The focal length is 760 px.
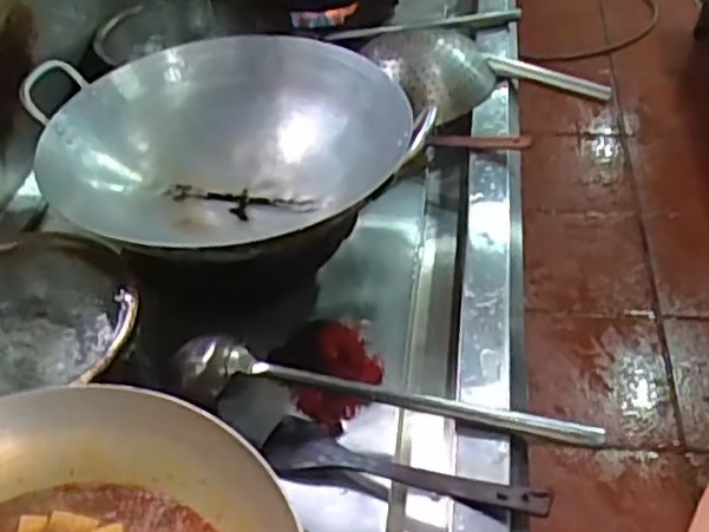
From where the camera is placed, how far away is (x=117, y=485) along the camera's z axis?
31.15 inches

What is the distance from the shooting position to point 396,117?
105.8cm

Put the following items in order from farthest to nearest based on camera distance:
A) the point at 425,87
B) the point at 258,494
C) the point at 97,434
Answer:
1. the point at 425,87
2. the point at 97,434
3. the point at 258,494

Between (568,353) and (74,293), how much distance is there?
4.627 feet

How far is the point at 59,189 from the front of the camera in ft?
3.298

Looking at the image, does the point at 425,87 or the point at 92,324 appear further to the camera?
the point at 425,87

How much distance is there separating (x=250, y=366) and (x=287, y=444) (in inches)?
3.94

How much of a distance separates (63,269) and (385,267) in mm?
427

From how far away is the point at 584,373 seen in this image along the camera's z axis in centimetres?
194.8

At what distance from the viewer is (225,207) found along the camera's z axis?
1151 millimetres

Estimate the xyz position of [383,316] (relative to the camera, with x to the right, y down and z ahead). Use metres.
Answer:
(0.042, 0.073, 1.091)

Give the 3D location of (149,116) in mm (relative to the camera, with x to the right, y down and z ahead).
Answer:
(-317, -232, 1202)

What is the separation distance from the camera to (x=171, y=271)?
102.4 cm

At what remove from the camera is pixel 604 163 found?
2.801 metres

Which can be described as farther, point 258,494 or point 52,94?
point 52,94

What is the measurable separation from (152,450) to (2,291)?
344mm

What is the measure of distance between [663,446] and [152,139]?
53.41 inches

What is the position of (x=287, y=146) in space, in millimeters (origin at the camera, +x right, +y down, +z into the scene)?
(-104, -186, 1198)

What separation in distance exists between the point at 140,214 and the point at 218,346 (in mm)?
281

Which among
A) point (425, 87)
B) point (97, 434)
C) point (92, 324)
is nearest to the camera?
point (97, 434)

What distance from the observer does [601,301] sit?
7.126ft

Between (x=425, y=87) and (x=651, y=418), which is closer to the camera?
(x=425, y=87)

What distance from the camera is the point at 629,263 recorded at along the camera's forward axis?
90.27 inches
